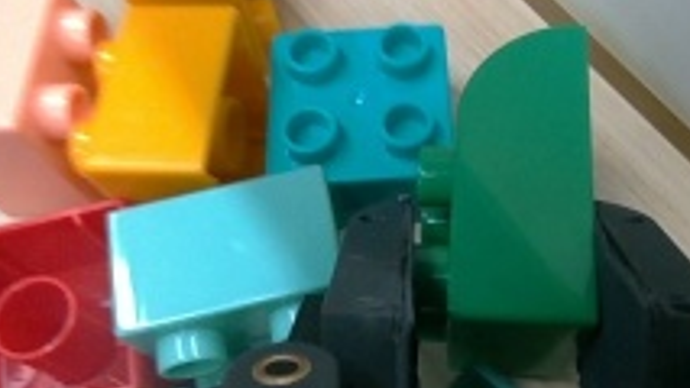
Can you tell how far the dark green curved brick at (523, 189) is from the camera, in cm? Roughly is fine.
8 centimeters
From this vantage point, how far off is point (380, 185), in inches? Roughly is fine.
4 inches
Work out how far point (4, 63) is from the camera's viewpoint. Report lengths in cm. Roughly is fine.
12 centimeters
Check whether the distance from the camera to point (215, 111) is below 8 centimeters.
nope
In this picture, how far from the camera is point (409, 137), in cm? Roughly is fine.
11 centimeters
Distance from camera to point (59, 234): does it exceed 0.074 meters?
yep
